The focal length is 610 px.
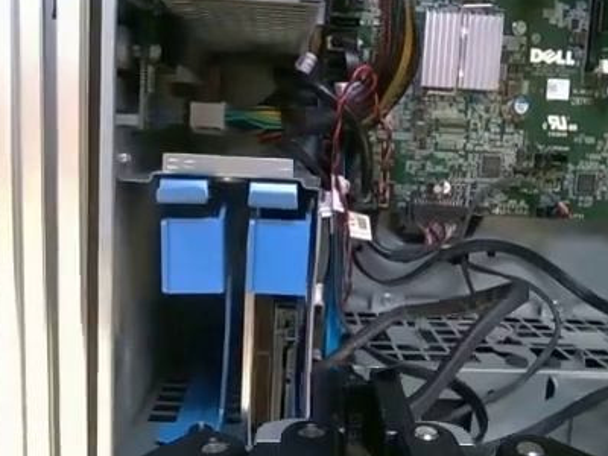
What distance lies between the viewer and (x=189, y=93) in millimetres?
260

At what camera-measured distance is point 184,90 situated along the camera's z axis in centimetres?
25.2

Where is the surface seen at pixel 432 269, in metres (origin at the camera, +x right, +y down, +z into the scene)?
(0.077, 0.025, 0.362)

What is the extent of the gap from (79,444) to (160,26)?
0.27m

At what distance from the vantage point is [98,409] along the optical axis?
0.662 feet

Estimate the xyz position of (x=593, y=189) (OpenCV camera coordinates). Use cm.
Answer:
(17.0, -2.3, 35.2)

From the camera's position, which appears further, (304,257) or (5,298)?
(5,298)

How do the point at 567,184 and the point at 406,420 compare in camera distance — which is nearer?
the point at 406,420

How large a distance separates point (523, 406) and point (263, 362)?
0.452 ft

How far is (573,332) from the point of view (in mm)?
338

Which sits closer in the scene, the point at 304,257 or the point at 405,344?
the point at 304,257

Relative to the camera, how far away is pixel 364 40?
0.33 m

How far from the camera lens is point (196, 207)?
0.685 feet

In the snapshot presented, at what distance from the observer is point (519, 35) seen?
332 mm

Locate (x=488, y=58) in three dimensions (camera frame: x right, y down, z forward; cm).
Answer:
(10.1, -9.3, 32.7)

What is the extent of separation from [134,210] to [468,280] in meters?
0.20

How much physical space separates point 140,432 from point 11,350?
0.514 ft

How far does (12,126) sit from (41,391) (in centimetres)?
15.9

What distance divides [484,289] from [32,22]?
308mm

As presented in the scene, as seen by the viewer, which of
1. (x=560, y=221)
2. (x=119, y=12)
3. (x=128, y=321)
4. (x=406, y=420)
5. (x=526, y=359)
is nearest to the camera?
(x=406, y=420)

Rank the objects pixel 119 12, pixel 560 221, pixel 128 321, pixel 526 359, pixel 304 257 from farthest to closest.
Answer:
pixel 560 221 → pixel 526 359 → pixel 128 321 → pixel 304 257 → pixel 119 12

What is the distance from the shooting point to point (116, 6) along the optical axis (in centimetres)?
18.0

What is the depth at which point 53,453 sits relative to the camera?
372 millimetres
